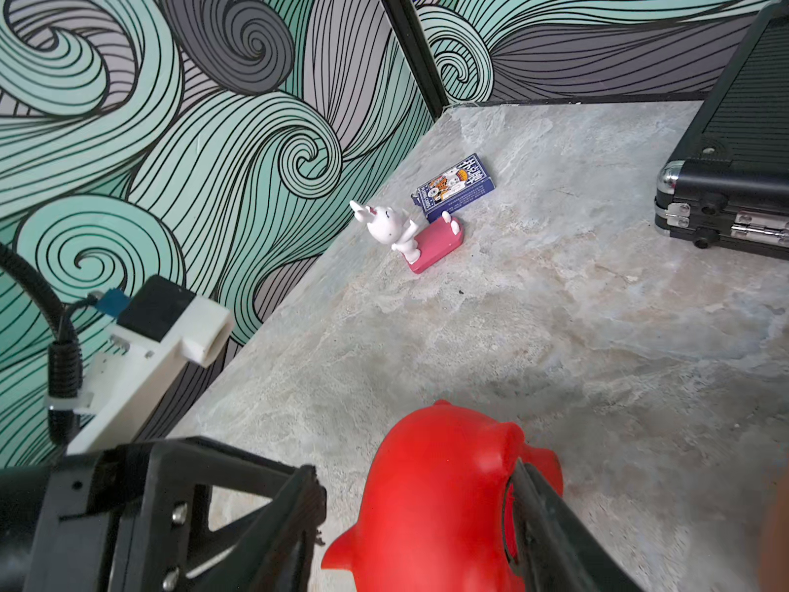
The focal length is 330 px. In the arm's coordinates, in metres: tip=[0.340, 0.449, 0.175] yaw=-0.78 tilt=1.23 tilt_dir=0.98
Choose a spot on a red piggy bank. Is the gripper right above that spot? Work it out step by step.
Red piggy bank: at (438, 502)
Where the gripper would land: (482, 523)
Gap right in the image ≈ -0.018 m
Gap up in the image ≈ 0.008 m
Image right, in the arm's axes = (cos(yaw), sin(yaw)) = (cos(-0.78), sin(-0.78)) = (0.711, -0.703)
Image up, in the arm's axes = (-sin(yaw), cos(yaw)) = (0.703, 0.711)
Move = gap right * image right + gap up * image up = -0.018 * (0.711, -0.703) + 0.008 * (0.703, 0.711) = (-0.007, 0.018) m
Goal = tip + move = (0.340, 0.449) + (-0.007, 0.018) = (0.333, 0.467) m
Length of the move = sqrt((-0.007)^2 + 0.018^2) = 0.019 m
Lined up (within 0.02 m)? 0.019 < 0.02, so yes
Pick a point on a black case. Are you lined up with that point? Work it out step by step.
Black case: at (771, 153)
Where the gripper would land: (482, 523)
Gap right in the image ≈ 0.205 m
Gap up in the image ≈ 0.179 m
Image right, in the arm's axes = (cos(yaw), sin(yaw)) = (cos(-0.78), sin(-0.78)) = (0.711, -0.703)
Image up, in the arm's axes = (-sin(yaw), cos(yaw)) = (0.703, 0.711)
Move = gap right * image right + gap up * image up = 0.205 * (0.711, -0.703) + 0.179 * (0.703, 0.711) = (0.272, -0.017) m
Goal = tip + move = (0.340, 0.449) + (0.272, -0.017) = (0.612, 0.432) m
Length of the move = sqrt(0.272^2 + (-0.017)^2) = 0.273 m
Lined up (within 0.02 m)? 0.273 >= 0.02, so no
